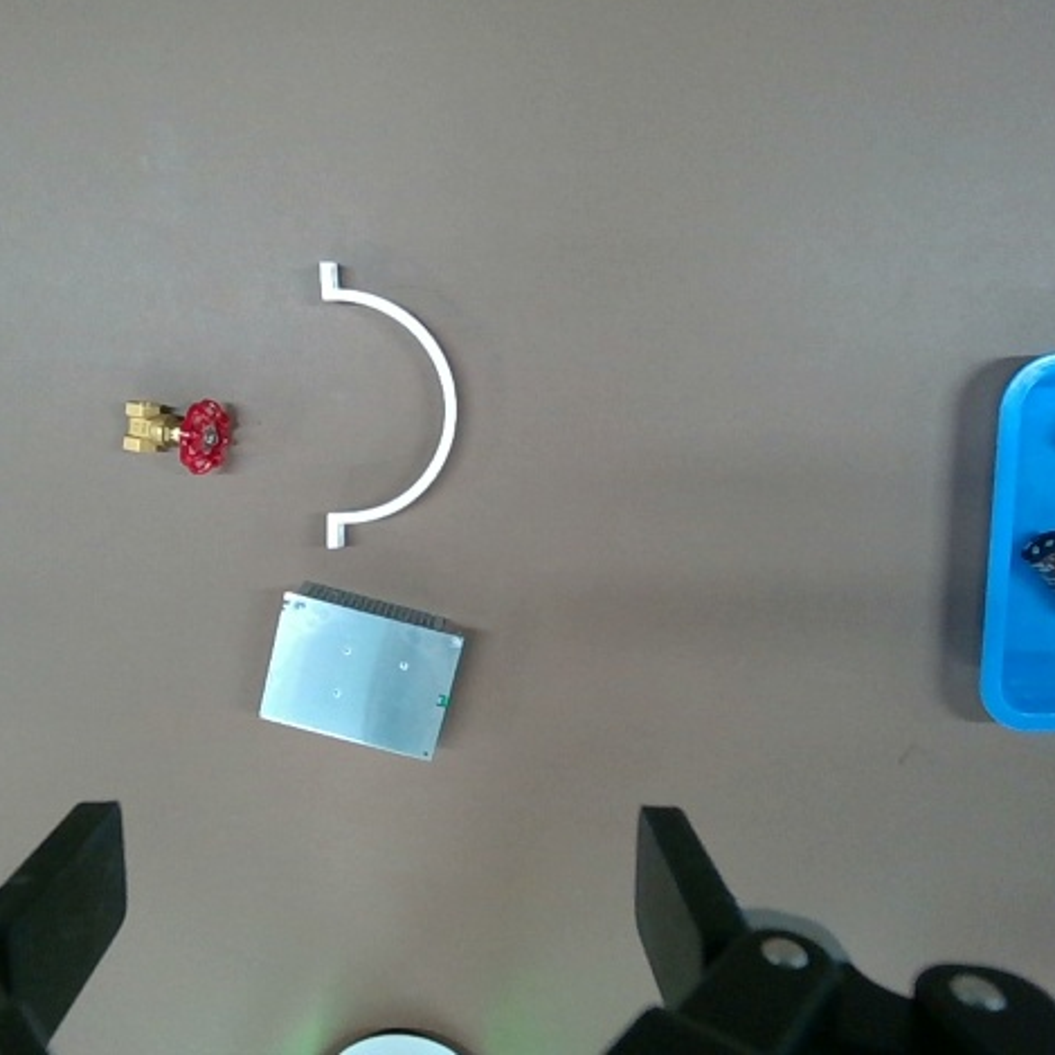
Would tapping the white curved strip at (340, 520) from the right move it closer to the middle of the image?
no
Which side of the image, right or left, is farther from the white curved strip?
right
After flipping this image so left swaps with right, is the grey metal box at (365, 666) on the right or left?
right
